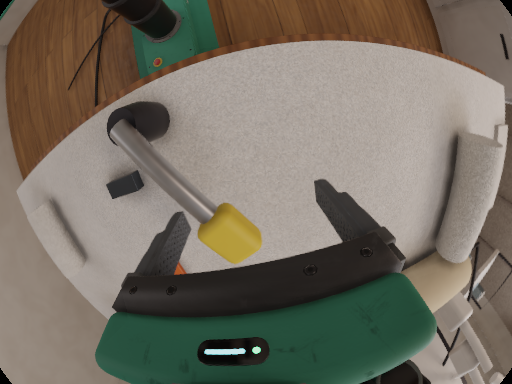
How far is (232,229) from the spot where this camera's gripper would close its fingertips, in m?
0.113

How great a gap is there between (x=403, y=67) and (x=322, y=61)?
0.226 metres

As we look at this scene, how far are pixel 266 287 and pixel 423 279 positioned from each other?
75.4 cm

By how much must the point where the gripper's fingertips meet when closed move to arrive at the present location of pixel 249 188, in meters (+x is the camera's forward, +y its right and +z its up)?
(0.235, -0.008, 0.019)

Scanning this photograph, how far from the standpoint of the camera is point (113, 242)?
0.439 m

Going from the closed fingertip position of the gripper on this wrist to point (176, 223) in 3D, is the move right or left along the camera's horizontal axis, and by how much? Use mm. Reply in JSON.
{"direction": "left", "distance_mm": 55}

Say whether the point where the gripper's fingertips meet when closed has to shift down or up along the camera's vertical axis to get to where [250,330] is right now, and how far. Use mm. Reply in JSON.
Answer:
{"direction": "down", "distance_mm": 25}

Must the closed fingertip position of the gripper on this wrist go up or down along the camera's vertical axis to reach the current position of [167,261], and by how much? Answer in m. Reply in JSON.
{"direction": "down", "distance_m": 0.033}

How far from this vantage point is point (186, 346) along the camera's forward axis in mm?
37

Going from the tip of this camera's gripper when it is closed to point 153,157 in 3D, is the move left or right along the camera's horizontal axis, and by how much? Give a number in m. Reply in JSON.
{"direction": "left", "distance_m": 0.133}

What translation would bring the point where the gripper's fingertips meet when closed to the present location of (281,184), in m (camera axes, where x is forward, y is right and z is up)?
(0.234, 0.059, 0.028)

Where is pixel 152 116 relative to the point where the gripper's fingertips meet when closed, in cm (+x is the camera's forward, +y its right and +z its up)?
(10.1, -16.1, 13.4)

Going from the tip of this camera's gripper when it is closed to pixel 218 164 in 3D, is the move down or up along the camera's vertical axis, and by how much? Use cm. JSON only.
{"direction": "up", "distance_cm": 6.6}

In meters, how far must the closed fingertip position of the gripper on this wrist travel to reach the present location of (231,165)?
0.226

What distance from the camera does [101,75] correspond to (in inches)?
31.21

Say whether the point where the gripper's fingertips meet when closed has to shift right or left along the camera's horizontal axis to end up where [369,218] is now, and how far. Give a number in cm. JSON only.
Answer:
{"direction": "right", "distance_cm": 6.6}

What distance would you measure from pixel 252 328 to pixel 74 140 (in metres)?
0.564

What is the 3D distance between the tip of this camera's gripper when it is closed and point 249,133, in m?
0.224

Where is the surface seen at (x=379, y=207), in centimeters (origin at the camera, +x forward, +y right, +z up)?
(42.6, 33.1, -4.2)

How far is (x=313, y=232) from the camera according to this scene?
0.444 meters
